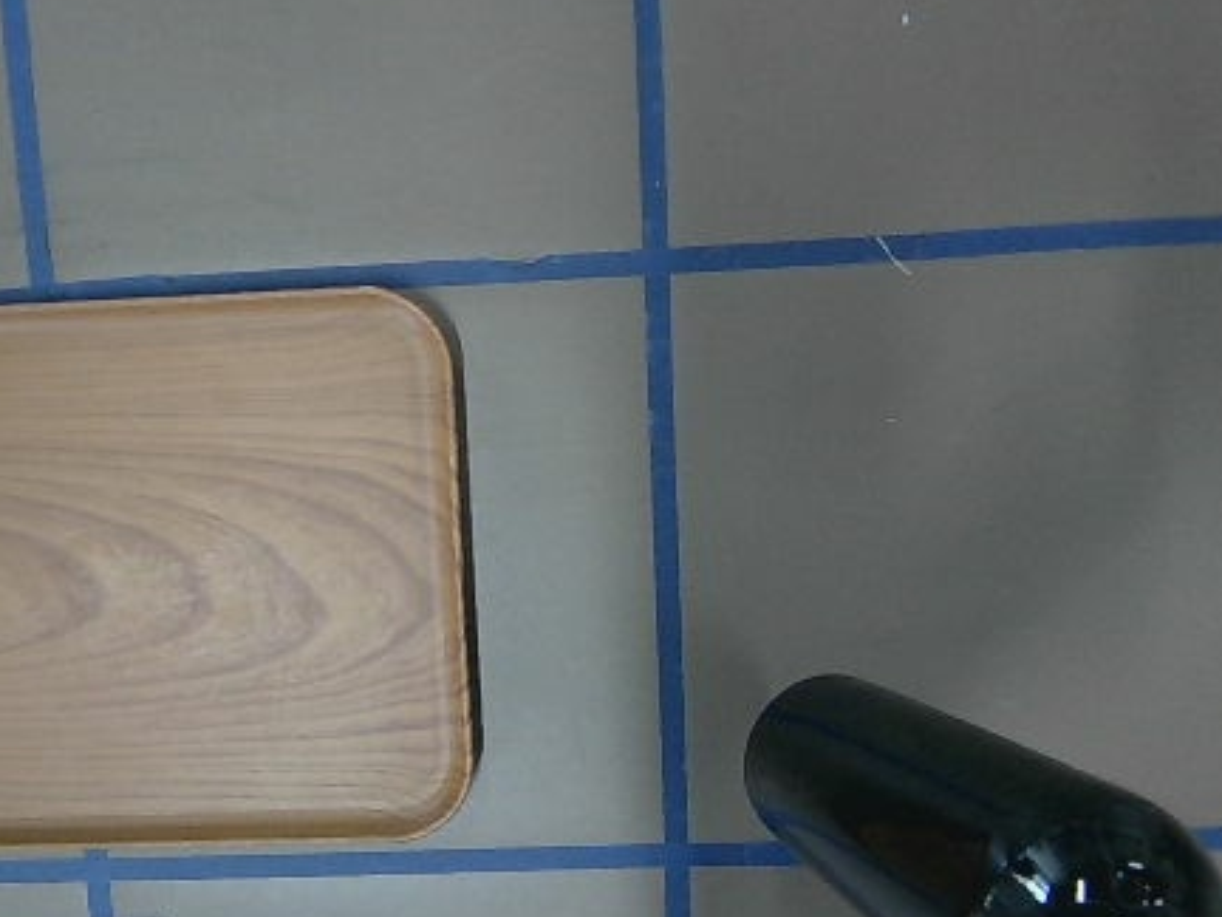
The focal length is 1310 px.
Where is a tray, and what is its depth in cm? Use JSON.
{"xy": [100, 573], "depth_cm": 53.6}
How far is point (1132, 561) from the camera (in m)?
0.514
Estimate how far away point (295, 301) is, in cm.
51.8
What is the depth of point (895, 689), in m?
0.525
